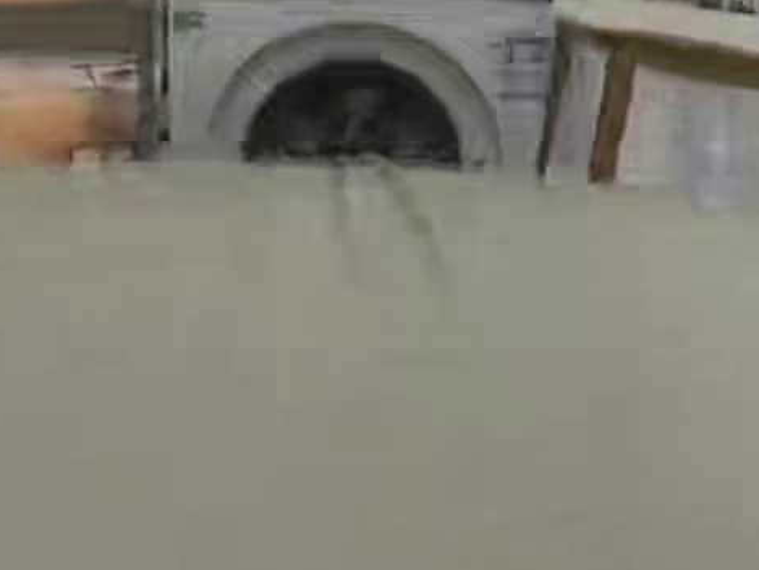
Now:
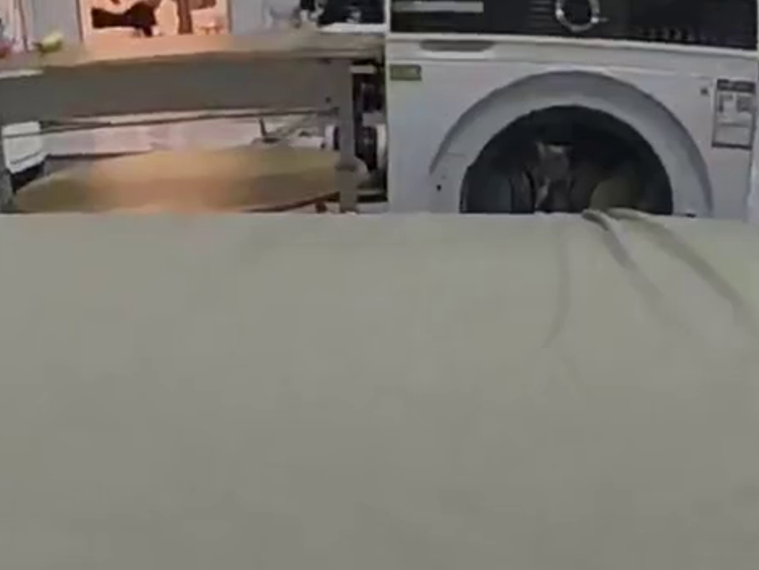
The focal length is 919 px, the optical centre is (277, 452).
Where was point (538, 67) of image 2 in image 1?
[324, 17]
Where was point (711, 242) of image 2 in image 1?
[453, 196]
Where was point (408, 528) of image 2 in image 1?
out of view
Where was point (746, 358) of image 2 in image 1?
[429, 316]
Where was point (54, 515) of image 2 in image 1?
out of view
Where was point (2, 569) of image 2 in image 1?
out of view
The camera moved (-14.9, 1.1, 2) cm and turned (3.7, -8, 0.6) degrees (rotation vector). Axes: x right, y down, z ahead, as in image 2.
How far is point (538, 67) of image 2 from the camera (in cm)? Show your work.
In image 1: (324, 17)
Lens distortion: too large to triangulate
Depth ≈ 128.2 cm
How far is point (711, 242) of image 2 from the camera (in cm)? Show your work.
In image 1: (453, 196)
Lens distortion: too large to triangulate
Depth ≈ 88.9 cm
